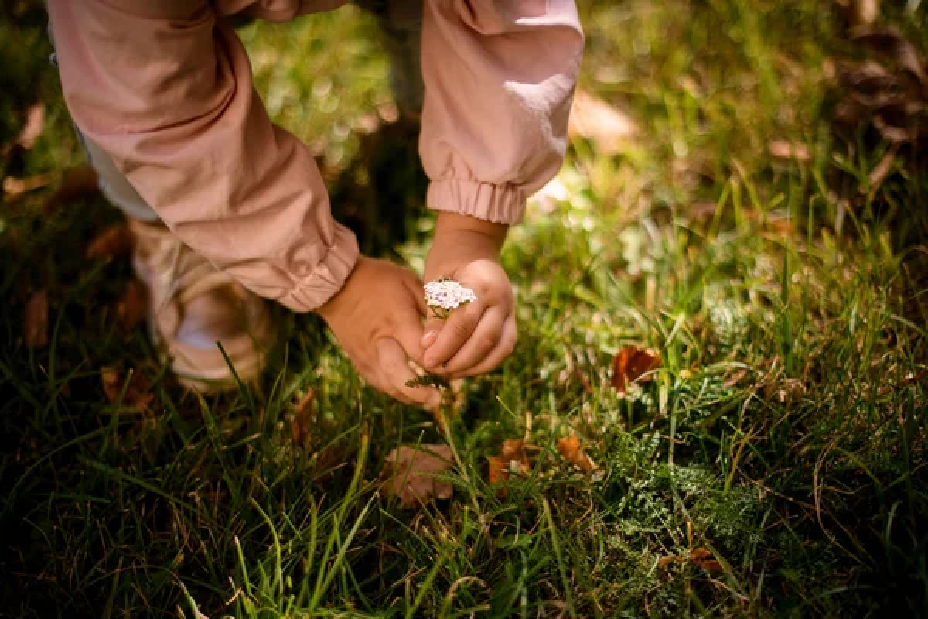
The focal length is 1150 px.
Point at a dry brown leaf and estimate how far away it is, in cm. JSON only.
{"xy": [416, 474], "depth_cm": 68.6}
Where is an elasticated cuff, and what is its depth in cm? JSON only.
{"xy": [478, 200], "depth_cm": 70.6}
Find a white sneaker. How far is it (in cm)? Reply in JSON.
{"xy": [200, 313], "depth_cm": 80.9}
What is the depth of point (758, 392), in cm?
72.0
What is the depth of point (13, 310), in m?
0.822
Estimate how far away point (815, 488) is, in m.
0.647
